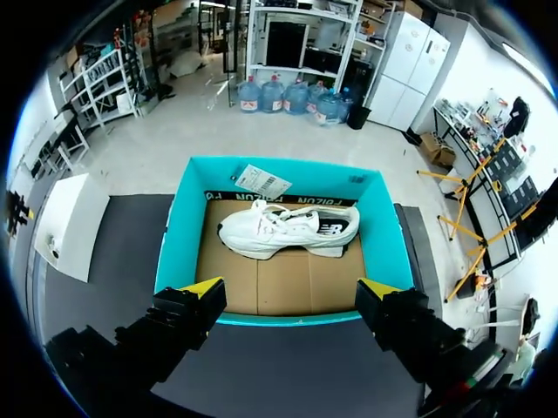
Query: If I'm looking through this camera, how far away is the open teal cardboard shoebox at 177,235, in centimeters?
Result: It's roughly 26.8 cm from the lens.
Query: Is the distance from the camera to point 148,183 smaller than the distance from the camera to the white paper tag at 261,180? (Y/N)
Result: N
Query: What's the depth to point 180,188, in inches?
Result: About 10.9 in.
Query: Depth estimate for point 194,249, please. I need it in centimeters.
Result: Point 194,249 sits about 34.8 cm away.
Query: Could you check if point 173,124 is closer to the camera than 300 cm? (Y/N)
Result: Y
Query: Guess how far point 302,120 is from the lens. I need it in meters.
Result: It's about 2.040 m away.
